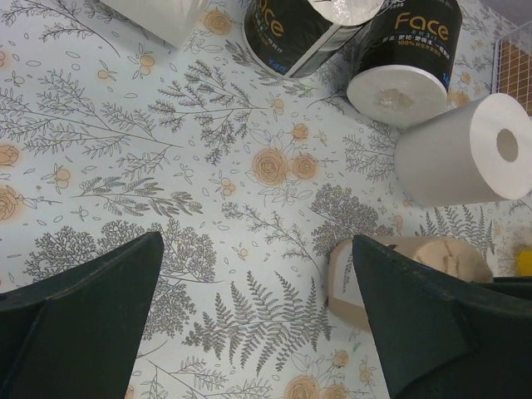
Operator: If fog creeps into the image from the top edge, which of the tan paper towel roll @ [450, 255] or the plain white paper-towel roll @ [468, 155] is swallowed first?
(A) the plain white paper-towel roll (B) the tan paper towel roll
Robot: (A)
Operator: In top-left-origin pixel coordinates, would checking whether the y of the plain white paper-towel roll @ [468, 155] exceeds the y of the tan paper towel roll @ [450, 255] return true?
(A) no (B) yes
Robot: (A)
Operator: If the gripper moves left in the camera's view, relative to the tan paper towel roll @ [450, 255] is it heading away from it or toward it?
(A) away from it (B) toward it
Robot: (A)
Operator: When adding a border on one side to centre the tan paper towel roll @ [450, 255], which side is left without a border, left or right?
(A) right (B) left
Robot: (B)
